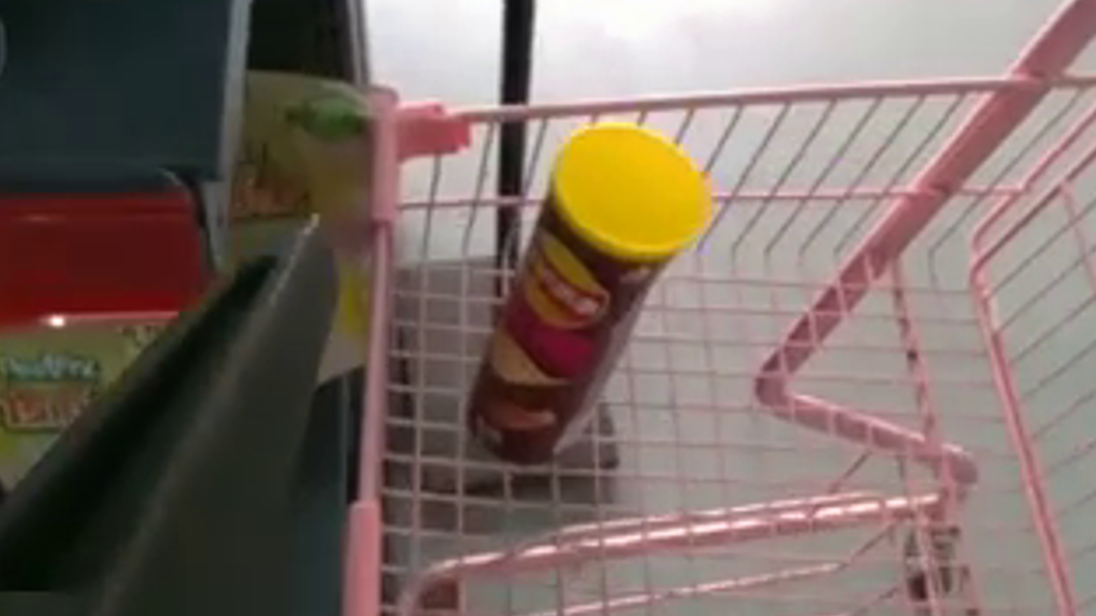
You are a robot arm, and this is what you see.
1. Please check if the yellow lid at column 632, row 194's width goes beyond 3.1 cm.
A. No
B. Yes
B. Yes
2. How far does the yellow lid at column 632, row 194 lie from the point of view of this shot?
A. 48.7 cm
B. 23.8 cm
A. 48.7 cm
